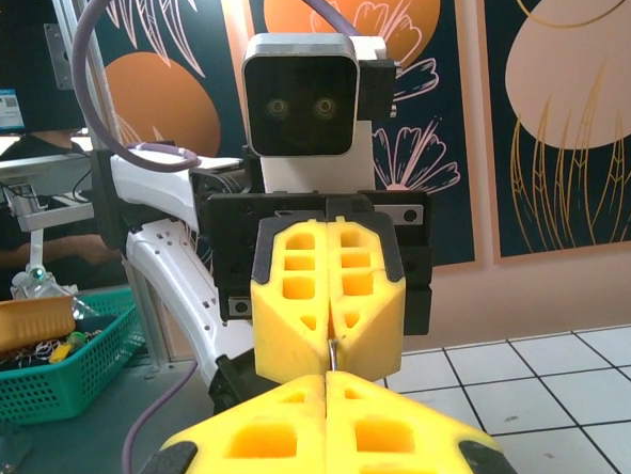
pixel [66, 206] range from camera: 31 in.
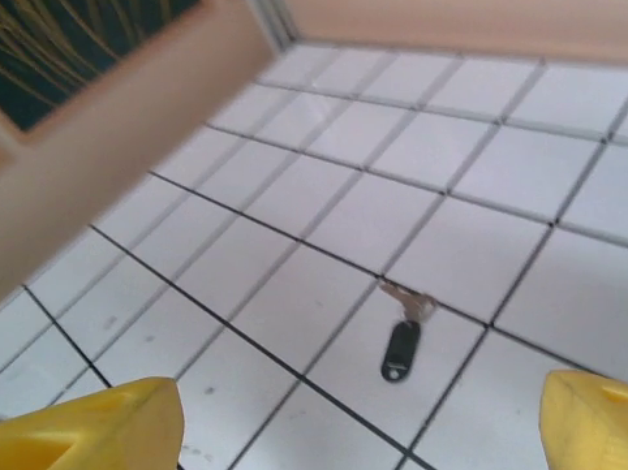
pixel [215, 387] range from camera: 16 in.
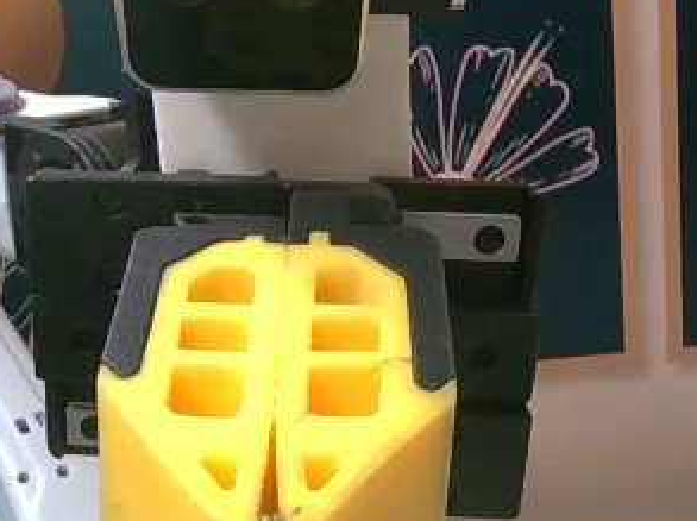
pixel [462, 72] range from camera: 27 in.
